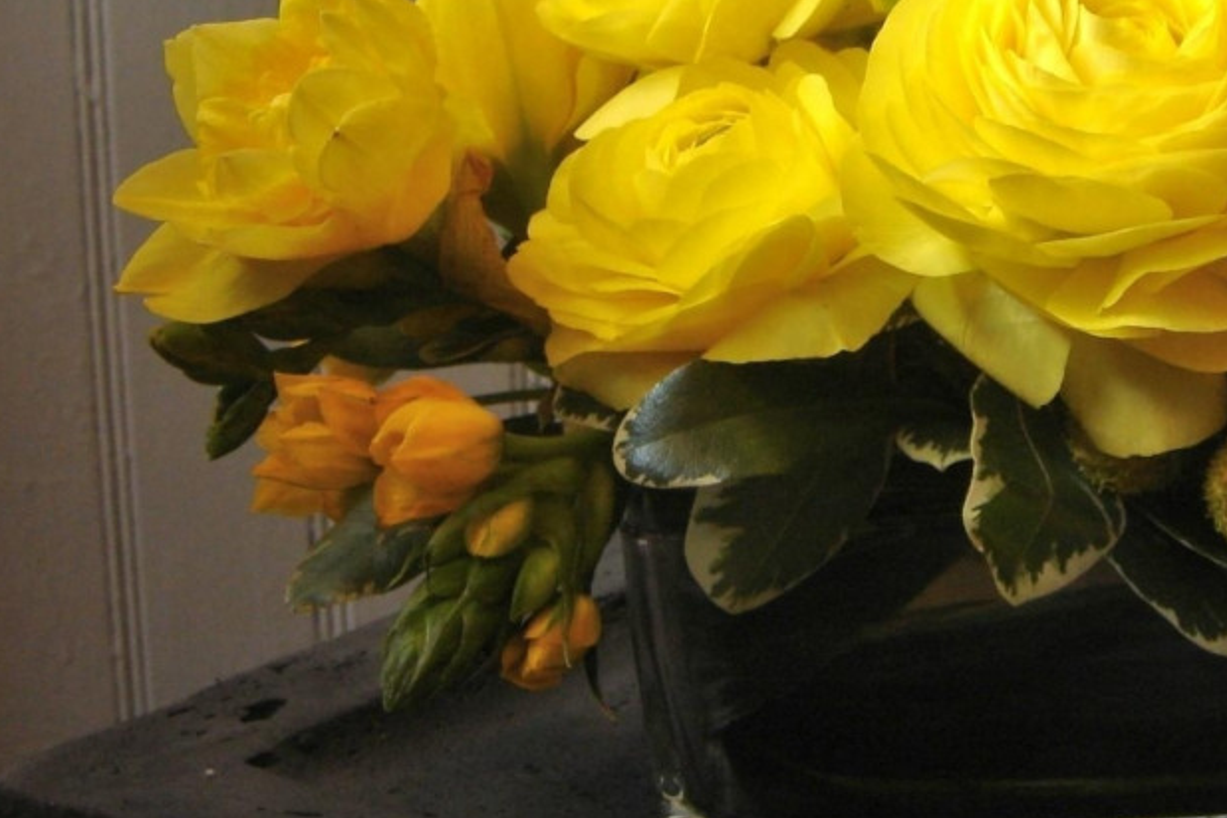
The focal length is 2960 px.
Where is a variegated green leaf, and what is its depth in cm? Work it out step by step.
Position in the image: (1031, 499)
Endpoints: (989, 380), (1061, 586)
Apparent size = sqrt((1061 - 989)^2 + (586 - 380)^2) = 218 px
Real size: about 3.3 cm
Depth = focal length * real size / apparent size = 2960 * 3.3 / 218 = 44.8 cm
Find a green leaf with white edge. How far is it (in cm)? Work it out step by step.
Position in the image: (755, 417)
Endpoints: (618, 445), (894, 394)
Apparent size = sqrt((894 - 618)^2 + (445 - 394)^2) = 281 px
Real size: about 4.4 cm
Depth = focal length * real size / apparent size = 2960 * 4.4 / 281 = 46.3 cm
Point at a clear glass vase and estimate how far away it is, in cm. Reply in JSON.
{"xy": [1077, 711], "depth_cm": 49.0}
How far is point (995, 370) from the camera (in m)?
0.449
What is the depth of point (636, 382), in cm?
47.1
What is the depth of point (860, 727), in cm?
49.2
